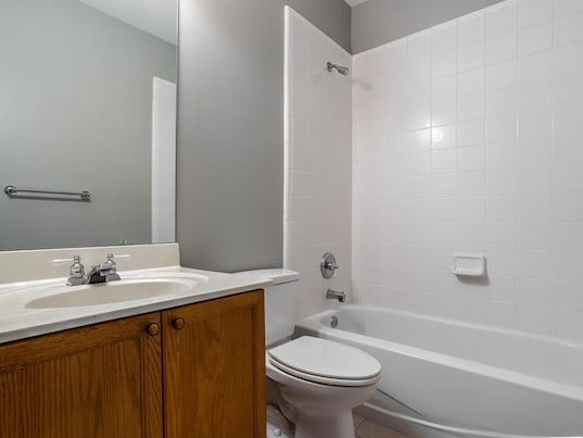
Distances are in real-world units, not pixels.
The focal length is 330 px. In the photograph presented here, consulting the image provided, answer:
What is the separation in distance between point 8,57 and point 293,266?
147 centimetres

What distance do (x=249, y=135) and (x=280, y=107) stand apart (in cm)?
31

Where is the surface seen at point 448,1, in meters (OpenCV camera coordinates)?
(0.97, -1.34, 2.08)

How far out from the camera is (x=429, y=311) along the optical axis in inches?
83.4

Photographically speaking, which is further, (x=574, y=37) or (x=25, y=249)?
(x=574, y=37)

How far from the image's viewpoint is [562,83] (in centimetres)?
174

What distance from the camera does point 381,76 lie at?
2332mm

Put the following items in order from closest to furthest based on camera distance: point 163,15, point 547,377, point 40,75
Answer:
point 40,75, point 163,15, point 547,377

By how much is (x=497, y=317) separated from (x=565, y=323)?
0.95ft

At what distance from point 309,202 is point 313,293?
562mm

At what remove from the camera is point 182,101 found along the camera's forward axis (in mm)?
1412

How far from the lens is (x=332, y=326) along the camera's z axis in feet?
6.84

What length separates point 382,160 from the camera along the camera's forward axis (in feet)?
7.61

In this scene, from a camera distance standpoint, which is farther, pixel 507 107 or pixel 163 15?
pixel 507 107

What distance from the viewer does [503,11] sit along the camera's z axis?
6.24 ft

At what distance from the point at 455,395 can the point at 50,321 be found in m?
1.49

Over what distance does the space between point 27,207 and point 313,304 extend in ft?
4.95

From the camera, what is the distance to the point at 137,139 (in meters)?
1.29

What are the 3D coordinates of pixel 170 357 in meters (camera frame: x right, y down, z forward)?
(-0.29, 0.33, 0.77)

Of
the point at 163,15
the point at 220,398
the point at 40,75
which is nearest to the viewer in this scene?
the point at 220,398

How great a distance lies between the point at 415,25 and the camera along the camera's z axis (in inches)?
86.7

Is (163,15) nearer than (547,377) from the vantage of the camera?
Yes

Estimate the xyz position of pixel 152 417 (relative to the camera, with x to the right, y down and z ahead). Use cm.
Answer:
(-32, 45, 73)
